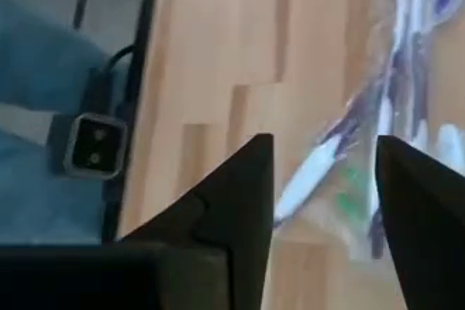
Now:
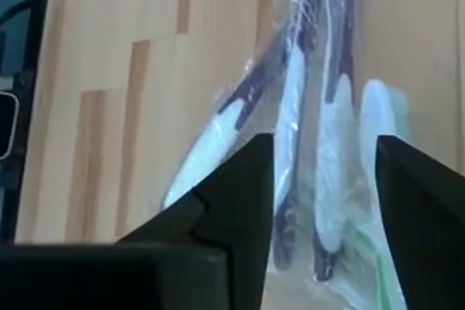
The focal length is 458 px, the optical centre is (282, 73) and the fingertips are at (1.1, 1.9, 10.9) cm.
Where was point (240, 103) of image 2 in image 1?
[338, 137]
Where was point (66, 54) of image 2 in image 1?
[168, 93]
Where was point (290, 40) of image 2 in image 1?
[381, 91]
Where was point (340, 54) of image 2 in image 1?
[420, 104]
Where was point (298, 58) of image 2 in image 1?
[387, 105]
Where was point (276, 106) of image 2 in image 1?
[369, 140]
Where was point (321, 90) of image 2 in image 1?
[406, 130]
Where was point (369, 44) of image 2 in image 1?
[439, 99]
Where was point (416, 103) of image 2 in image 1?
out of view
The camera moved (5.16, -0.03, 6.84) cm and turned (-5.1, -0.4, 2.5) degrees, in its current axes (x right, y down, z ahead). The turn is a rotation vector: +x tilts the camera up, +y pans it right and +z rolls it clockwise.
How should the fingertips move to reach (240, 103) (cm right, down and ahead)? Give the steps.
Same point in image 1: (338, 137)
Lens distortion: small
Corrected for the turn = (338, 137) rotated by (5.1, 0.4, -2.5) degrees = (343, 93)
Shift in x = 343 - 240 = 103 px
Pixels from centre = 343 - 282 = 61 px
Depth = (focal length * move right - pixels from centre * move ahead) / shift = (458 * 5.16 - 61 * 6.84) / 103 = (2363.28 - 417.24) / 103 = 1946.04 / 103 = 18.9 cm
Right of the camera = (x - centre x) * depth / focal length = (240 - 282) * 18.9 / 458 = -1.7 cm
Down from the camera = (y - centre y) * depth / focal length = (103 - 73) * 18.9 / 458 = 1.2 cm
From the fingertips = (right, down, depth) - fingertips = (-1.7, 1.2, 18.9) - (1.1, 1.9, 10.9) = (-2.8, -0.7, 8.0) cm
Is that point where the fingertips would close? no
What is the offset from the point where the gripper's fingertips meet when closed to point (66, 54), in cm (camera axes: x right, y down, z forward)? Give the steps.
Same point in image 1: (168, 93)
Lens distortion: small
Corrected for the turn = (168, 93) rotated by (5.1, 0.4, -2.5) degrees = (172, 57)
Shift in x = 172 - 66 = 106 px
Pixels from centre = 172 - 282 = -110 px
Depth = (focal length * move right - pixels from centre * move ahead) / shift = (458 * 5.16 - (-110) * 6.84) / 106 = (2363.28 - (-752.4)) / 106 = 3115.68 / 106 = 29.4 cm
Right of the camera = (x - centre x) * depth / focal length = (66 - 282) * 29.4 / 458 = -13.9 cm
Down from the camera = (y - centre y) * depth / focal length = (54 - 73) * 29.4 / 458 = -1.2 cm
From the fingertips = (right, down, depth) - fingertips = (-13.9, -1.2, 29.4) - (1.1, 1.9, 10.9) = (-15.0, -3.1, 18.5) cm
Is that point where the fingertips would close? no
